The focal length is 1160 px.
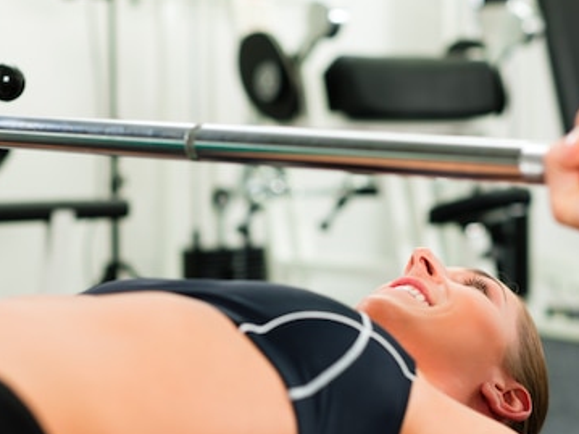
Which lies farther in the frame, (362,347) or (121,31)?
(121,31)

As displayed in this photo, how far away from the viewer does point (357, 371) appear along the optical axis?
3.72 ft

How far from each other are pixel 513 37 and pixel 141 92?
1.56 metres

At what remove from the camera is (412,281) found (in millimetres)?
1462

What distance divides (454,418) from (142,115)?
3869 mm

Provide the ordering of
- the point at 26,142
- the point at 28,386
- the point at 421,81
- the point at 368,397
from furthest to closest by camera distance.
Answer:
1. the point at 421,81
2. the point at 26,142
3. the point at 368,397
4. the point at 28,386

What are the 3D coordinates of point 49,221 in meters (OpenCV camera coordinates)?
(-0.71, 0.01, 3.42)

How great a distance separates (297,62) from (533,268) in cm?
146

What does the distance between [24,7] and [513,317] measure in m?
3.43

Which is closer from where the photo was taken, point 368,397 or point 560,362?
point 368,397

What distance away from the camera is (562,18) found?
4.32 m

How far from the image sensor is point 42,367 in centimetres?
95

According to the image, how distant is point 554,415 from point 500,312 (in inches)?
86.6

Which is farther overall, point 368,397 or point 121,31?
point 121,31

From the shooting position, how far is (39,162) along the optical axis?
15.2ft

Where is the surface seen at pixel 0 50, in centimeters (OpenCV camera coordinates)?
(-111, -64, 446)

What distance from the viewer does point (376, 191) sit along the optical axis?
4600mm

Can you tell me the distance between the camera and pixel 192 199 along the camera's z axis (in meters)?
4.86

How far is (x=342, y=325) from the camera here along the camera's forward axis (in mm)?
1181

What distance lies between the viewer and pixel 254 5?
464 cm

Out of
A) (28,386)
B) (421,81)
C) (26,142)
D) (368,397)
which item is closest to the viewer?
(28,386)

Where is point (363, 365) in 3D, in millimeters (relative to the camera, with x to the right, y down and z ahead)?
(73, 146, 1144)

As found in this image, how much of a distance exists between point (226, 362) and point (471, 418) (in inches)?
11.6
